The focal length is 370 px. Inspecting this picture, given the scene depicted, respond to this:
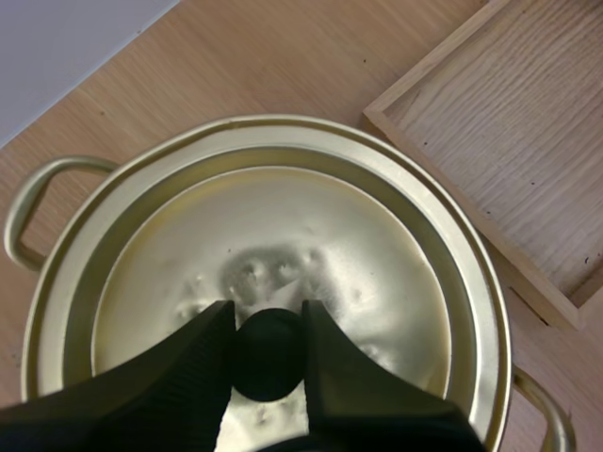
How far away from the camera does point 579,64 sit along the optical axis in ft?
0.716

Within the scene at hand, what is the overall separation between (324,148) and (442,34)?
155 mm

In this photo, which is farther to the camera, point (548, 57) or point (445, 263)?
point (548, 57)

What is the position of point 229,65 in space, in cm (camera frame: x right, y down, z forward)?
(-5.1, -10.3, 23.6)

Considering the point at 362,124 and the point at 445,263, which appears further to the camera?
the point at 362,124

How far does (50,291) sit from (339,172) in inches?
4.55

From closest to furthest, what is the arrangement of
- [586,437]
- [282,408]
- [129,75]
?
[282,408] → [586,437] → [129,75]

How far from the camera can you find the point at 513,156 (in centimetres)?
21.2

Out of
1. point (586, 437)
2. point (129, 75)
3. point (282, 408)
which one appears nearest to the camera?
point (282, 408)

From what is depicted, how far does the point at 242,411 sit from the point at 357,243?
7.5 centimetres

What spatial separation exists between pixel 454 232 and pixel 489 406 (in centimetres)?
6.3

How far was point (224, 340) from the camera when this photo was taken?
4.60 inches

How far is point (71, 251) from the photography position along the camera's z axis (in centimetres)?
13.4

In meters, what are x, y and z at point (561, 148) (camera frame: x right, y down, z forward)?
(0.147, -0.045, 0.211)

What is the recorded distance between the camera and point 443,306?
13.9cm

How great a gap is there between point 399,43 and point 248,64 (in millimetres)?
98

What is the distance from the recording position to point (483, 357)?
133mm

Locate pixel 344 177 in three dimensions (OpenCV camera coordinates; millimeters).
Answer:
(14, -19, 145)

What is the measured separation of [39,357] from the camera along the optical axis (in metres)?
0.129

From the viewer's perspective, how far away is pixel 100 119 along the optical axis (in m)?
0.233

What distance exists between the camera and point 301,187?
0.145 m

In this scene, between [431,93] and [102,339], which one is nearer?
[102,339]

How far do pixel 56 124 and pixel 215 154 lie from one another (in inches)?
6.35
